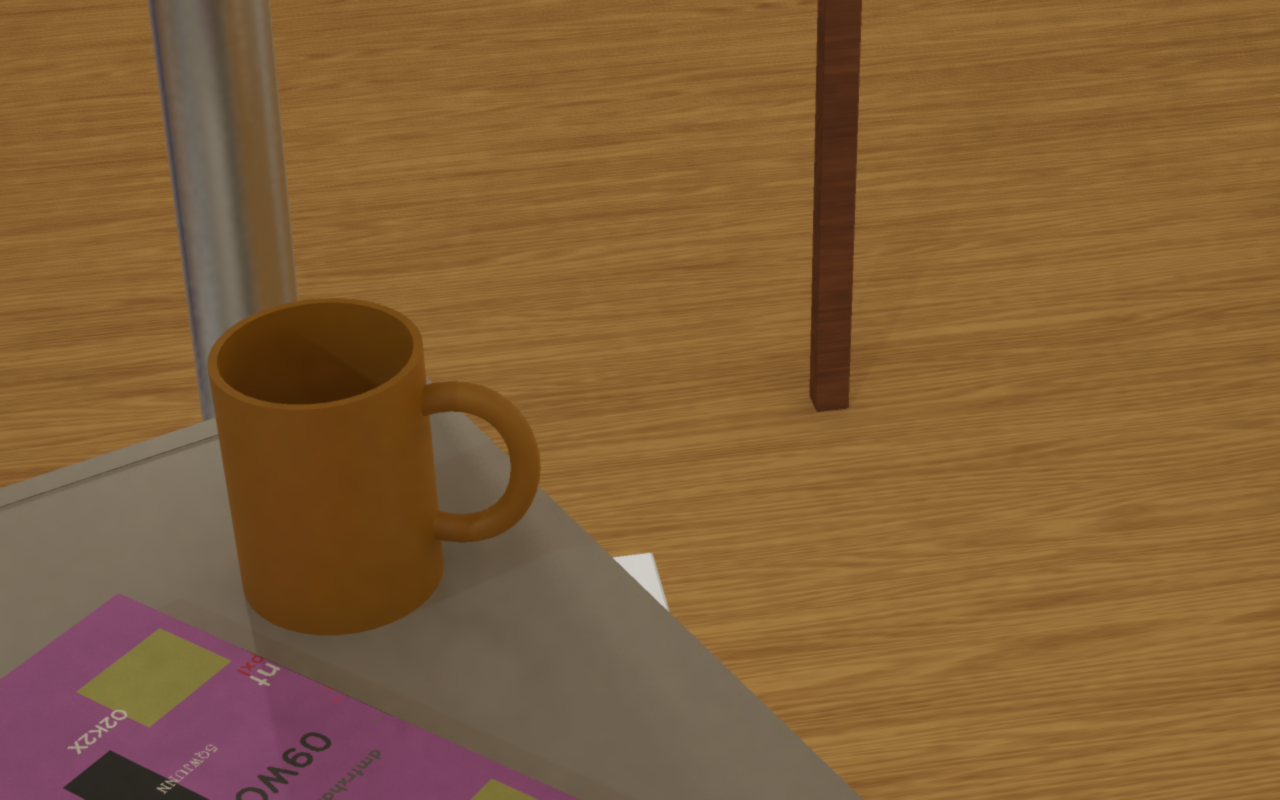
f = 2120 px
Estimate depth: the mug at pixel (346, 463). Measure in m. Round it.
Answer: The depth is 0.7 metres.
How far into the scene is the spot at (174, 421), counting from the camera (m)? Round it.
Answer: That's 3.4 metres.
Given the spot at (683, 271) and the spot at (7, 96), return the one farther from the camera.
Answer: The farther one is the spot at (7, 96).
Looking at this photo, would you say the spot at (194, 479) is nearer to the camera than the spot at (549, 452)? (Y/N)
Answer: Y
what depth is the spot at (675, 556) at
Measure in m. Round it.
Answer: Depth: 3.0 metres.
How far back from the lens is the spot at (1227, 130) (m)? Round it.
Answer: I'd estimate 4.1 metres.
